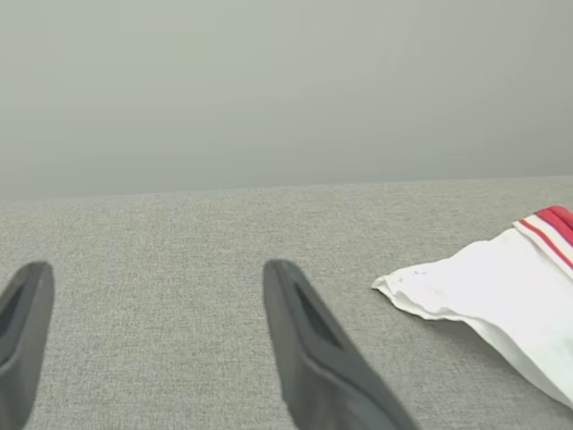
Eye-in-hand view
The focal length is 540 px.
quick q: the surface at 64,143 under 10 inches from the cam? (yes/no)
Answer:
No.
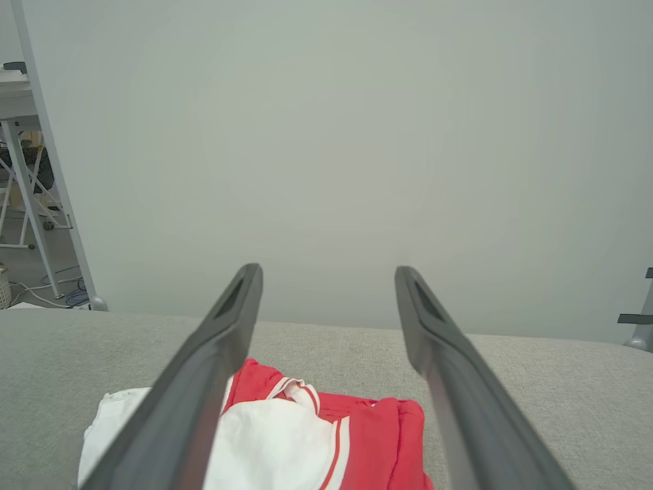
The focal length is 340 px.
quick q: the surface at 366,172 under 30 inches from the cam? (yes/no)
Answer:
Yes.
